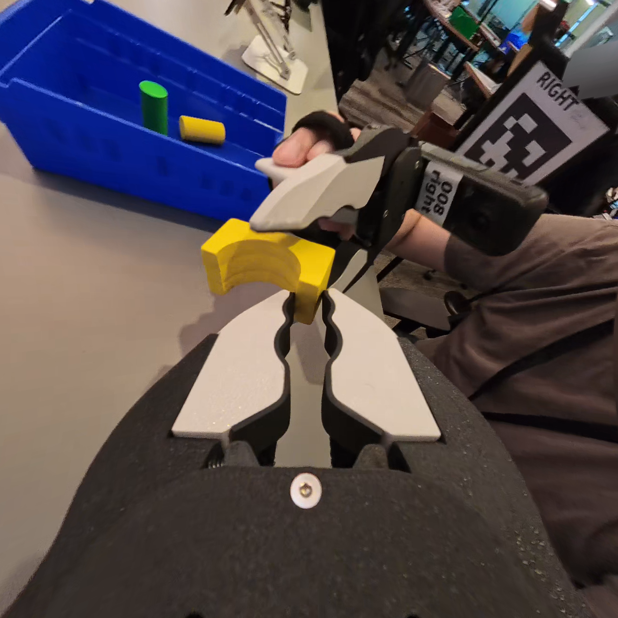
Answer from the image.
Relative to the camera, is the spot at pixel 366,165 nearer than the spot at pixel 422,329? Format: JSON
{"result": true}

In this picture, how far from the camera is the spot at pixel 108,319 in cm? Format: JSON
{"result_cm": 25.7}

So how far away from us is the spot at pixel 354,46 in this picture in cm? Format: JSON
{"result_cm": 157.7}

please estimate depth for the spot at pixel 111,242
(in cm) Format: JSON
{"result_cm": 29.2}

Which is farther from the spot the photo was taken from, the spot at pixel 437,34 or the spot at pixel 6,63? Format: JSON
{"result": "spot at pixel 437,34"}

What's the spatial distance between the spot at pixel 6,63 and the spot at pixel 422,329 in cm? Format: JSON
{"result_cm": 145.1}

